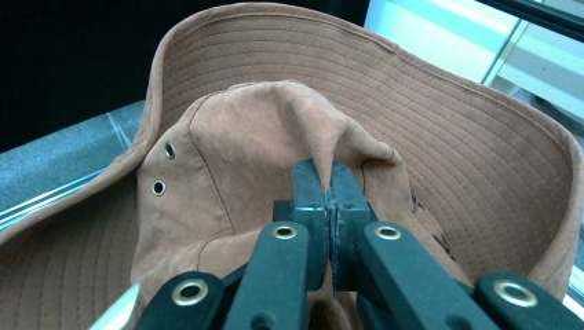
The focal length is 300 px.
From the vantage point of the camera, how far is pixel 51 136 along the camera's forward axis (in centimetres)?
145.0

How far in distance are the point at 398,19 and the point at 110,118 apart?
1522mm

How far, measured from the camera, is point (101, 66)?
118.2 centimetres

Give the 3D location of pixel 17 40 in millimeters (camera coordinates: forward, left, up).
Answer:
(967, 889, 404)

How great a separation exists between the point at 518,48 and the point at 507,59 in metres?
0.056

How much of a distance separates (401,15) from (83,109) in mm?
1487

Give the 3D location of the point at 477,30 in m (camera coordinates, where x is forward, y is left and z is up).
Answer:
(1.222, -0.764, 0.552)

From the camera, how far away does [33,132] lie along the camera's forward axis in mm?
1208

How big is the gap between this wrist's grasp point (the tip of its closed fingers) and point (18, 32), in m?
1.296

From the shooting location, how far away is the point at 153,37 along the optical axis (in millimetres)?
1210

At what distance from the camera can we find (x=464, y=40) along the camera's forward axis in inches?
50.22

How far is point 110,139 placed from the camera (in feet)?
4.747

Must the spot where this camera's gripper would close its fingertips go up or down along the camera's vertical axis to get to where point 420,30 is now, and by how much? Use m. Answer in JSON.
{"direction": "up", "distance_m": 0.631}

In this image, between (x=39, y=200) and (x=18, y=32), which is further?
(x=39, y=200)

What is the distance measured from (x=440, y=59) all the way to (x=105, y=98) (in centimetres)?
153.2

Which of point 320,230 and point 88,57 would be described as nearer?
point 320,230

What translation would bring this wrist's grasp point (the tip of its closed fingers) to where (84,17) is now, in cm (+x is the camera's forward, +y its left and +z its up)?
(92.2, 72.9, 52.2)

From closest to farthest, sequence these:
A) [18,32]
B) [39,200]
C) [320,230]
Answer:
[320,230] < [18,32] < [39,200]

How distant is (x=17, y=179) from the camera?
1.288 meters

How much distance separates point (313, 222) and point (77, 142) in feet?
5.587

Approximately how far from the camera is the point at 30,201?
1218 mm

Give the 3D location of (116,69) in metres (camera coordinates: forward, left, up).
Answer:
(1.224, 0.721, 0.393)

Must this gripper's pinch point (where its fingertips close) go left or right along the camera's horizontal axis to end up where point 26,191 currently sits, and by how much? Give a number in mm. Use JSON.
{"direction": "left", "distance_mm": 1121}

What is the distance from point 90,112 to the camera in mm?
1295

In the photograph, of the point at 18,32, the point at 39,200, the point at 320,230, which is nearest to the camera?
the point at 320,230

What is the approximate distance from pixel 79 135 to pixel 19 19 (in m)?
0.633
